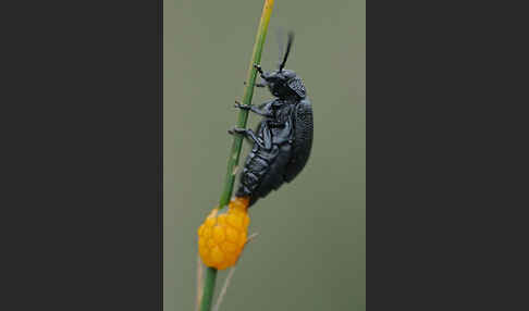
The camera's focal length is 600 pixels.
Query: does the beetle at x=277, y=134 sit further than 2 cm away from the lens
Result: Yes
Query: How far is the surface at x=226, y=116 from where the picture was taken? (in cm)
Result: From the viewpoint of this photo, the surface at x=226, y=116 is 4.3 cm away.
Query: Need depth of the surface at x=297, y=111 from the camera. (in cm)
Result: The depth of the surface at x=297, y=111 is 3.8 cm.
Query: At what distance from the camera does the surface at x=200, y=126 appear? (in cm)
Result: The surface at x=200, y=126 appears at a camera distance of 4.4 cm.
